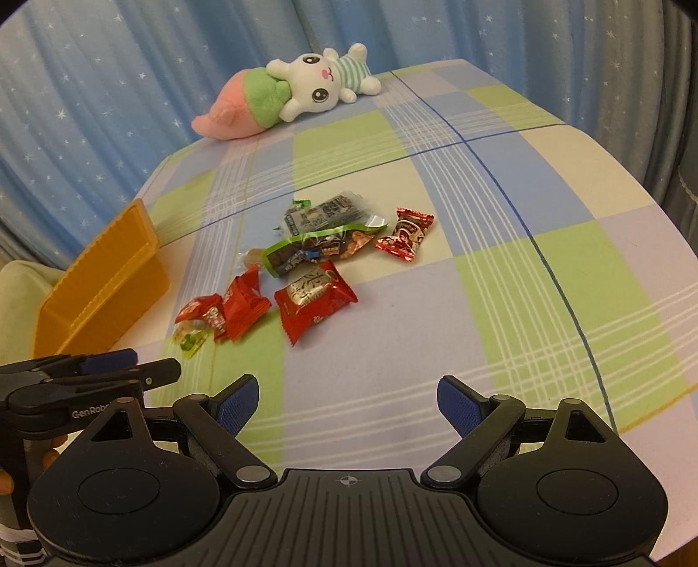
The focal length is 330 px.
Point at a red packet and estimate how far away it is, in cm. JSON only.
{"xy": [321, 292], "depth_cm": 24.3}
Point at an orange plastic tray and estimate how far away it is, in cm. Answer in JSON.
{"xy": [76, 309], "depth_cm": 40.6}
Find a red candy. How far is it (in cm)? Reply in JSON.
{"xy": [410, 229], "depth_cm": 26.9}
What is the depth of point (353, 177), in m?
0.364
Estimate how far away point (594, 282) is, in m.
0.200
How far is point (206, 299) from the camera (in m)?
0.285
